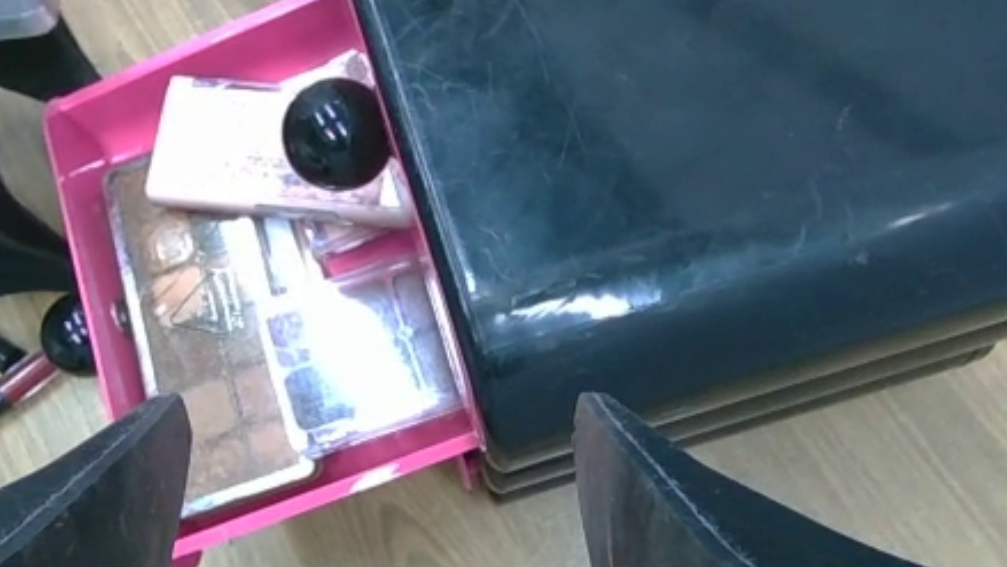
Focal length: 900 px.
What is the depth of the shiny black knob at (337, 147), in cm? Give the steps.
Physical size ≈ 3.0 cm
Opposite edges: (321, 81), (348, 190)
Size in the image = √((348 − 321)² + (190 − 81)²) = 112 px
Distance = focal length × physical size / size in the image = 900 × 3.0 / 112 = 24.1 cm
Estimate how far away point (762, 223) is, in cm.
19.8
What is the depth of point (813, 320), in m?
0.202
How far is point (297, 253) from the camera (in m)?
0.310
